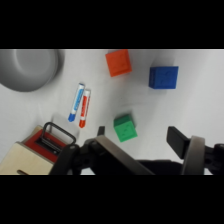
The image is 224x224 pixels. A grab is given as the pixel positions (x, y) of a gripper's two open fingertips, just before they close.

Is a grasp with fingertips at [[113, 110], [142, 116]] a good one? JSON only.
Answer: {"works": false, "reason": "slips"}

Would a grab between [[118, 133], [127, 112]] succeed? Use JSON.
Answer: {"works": false, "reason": "finger_hits_object"}

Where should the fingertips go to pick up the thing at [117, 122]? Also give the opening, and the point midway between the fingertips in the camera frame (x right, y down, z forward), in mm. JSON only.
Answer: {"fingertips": [[113, 131], [136, 122]], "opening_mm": 75, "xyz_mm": [37, 42, 371]}

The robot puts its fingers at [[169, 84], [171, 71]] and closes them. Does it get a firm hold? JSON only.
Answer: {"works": false, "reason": "too_narrow"}

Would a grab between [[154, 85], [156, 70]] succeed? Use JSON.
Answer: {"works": false, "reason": "too_narrow"}

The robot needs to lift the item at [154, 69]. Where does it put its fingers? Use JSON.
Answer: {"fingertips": [[160, 90], [161, 64]]}

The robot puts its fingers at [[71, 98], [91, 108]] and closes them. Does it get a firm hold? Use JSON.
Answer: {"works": true}

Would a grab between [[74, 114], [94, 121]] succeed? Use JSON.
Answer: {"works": false, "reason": "finger_hits_object"}

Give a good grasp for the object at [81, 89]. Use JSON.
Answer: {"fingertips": [[70, 102], [91, 110]]}

